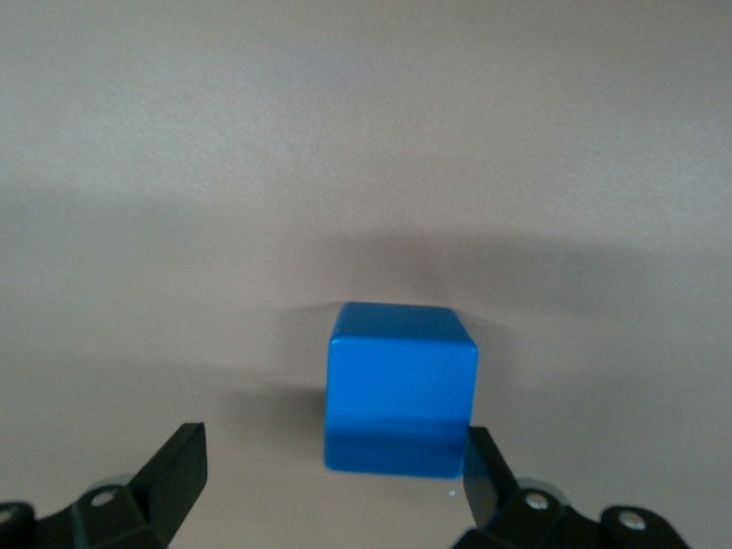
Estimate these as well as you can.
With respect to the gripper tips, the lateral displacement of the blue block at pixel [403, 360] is 2 centimetres to the right.
